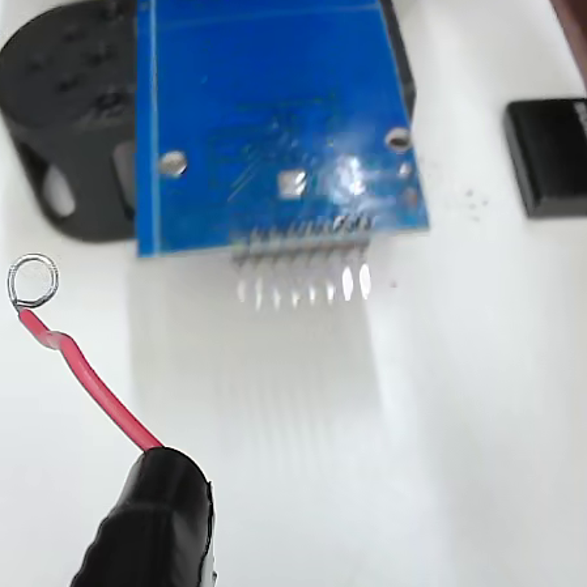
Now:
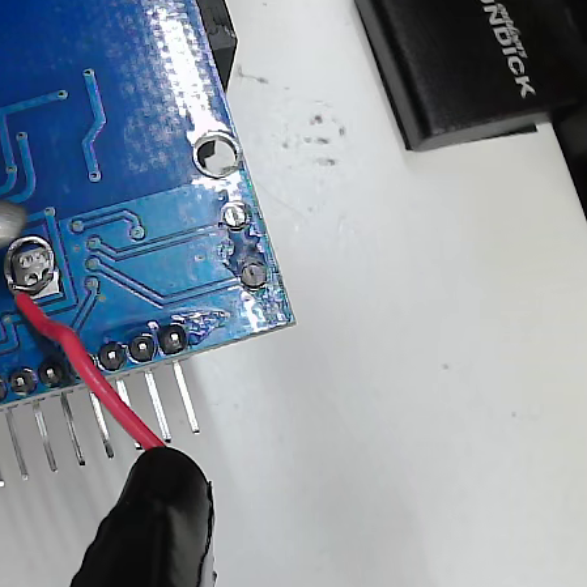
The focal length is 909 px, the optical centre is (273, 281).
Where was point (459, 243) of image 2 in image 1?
[557, 278]
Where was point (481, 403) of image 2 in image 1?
[564, 381]
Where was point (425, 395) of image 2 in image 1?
[525, 369]
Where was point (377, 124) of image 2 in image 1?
[508, 199]
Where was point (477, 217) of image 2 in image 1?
[571, 264]
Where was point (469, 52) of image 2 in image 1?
[572, 155]
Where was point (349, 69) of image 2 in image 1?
[493, 165]
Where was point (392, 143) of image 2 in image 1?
[518, 214]
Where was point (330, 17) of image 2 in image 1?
[483, 132]
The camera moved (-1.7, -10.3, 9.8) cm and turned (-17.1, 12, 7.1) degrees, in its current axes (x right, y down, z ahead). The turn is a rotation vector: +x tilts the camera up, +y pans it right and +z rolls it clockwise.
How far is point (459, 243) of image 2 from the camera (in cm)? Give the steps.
Same point in image 1: (557, 278)
Lens distortion: too large to triangulate
Estimated depth ≈ 24.2 cm
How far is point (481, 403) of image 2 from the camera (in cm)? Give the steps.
Same point in image 1: (564, 381)
Lens distortion: too large to triangulate
Estimated depth ≈ 23.4 cm
